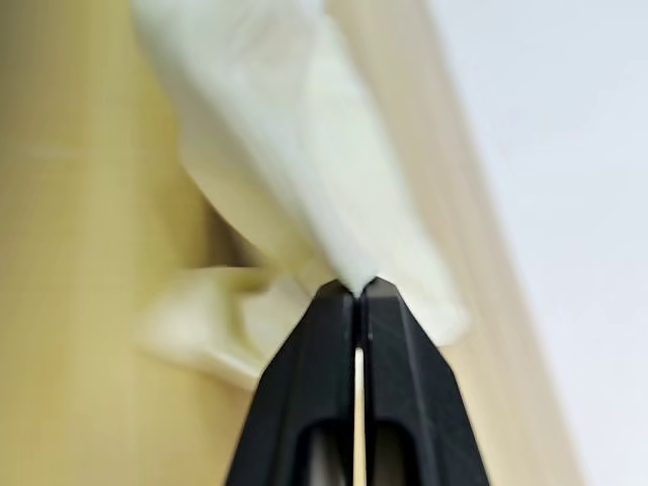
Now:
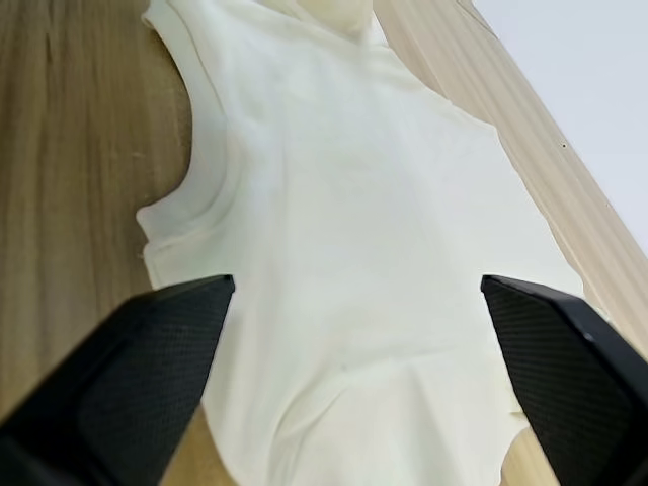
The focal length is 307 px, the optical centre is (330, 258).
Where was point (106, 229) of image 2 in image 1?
out of view
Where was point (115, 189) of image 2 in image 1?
out of view
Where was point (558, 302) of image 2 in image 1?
on the gripper
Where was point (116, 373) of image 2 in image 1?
on the gripper
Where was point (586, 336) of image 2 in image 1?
on the gripper
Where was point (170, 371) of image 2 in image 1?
on the gripper
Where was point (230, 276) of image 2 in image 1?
on the gripper
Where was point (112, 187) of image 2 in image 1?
out of view
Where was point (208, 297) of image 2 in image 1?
on the gripper
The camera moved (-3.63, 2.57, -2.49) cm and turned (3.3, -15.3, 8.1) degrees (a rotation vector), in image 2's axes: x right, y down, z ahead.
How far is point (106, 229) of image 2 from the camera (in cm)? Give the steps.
Match in image 1: out of view, so can't triangulate
Depth by eye ~ 13.8 cm
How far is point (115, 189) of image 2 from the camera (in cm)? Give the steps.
Match in image 1: out of view, so can't triangulate
Depth by eye ~ 14.7 cm
